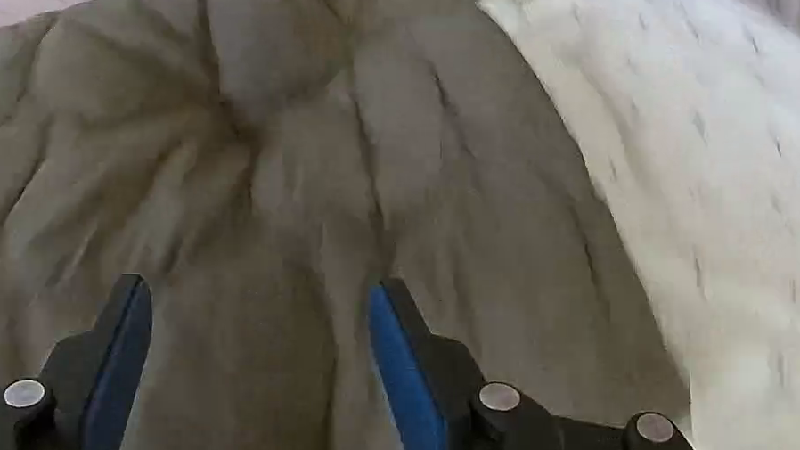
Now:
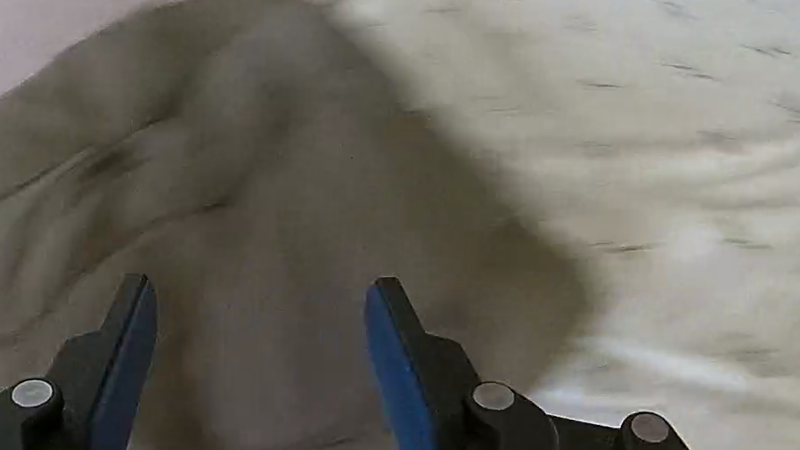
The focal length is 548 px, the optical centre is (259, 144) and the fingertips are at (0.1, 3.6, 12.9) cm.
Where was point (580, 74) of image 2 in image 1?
[687, 174]
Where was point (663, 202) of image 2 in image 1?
[730, 325]
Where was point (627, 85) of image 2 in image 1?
[721, 200]
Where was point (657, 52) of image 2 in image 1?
[753, 178]
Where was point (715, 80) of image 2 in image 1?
[794, 227]
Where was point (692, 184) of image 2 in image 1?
[756, 318]
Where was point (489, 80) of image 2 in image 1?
[606, 146]
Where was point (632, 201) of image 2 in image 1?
[706, 314]
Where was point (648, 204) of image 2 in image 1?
[718, 322]
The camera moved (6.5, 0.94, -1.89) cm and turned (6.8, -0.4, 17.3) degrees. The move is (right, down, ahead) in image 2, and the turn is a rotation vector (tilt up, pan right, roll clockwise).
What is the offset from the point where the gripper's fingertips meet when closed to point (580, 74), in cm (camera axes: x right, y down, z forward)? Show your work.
Same point in image 1: (687, 174)
Lens distortion: too large to triangulate
Estimated depth ≈ 24.7 cm
Right of the camera ≈ 16.6 cm
Down from the camera ≈ -3.7 cm
Offset = (right, down, depth) - fingertips = (16.6, -3.7, 24.7) - (0.1, 3.6, 12.9) = (16.5, -7.3, 11.8) cm
Between the fingers? no
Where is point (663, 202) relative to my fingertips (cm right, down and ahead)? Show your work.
Same point in image 1: (730, 325)
Lens distortion: too large to triangulate
Estimated depth ≈ 17.5 cm
Right of the camera ≈ 16.2 cm
Down from the camera ≈ 2.3 cm
Offset = (right, down, depth) - fingertips = (16.2, 2.3, 17.5) - (0.1, 3.6, 12.9) = (16.1, -1.3, 4.6) cm
Between the fingers? no
